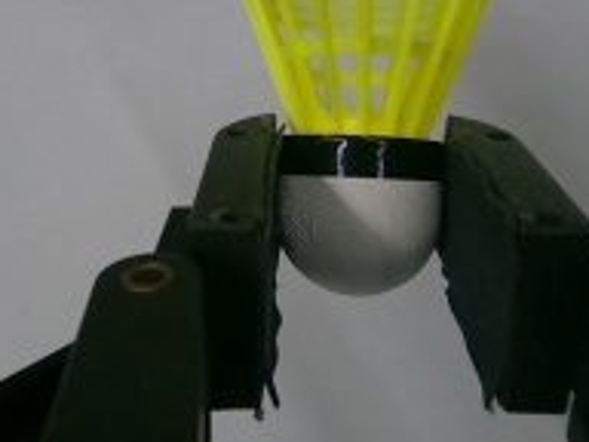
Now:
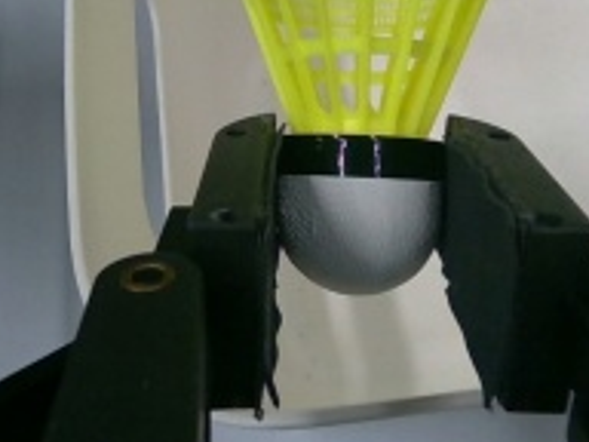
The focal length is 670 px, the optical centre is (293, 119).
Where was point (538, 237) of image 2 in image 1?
on the gripper
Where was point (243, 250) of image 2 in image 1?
on the gripper
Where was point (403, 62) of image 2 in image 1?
moved
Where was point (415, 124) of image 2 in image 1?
moved
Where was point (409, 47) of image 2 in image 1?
moved
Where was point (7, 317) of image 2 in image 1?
out of view
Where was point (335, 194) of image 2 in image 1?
moved
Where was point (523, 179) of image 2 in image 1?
on the gripper
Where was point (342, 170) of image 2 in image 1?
moved
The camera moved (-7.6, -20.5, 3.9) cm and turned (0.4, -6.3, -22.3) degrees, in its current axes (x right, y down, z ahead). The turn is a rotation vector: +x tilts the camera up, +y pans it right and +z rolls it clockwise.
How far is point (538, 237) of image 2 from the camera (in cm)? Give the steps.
Match in image 1: it moves with the camera, so can't triangulate
Depth: about 7.0 cm
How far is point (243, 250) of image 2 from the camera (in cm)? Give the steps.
Match in image 1: it moves with the camera, so can't triangulate
Depth: about 7.3 cm
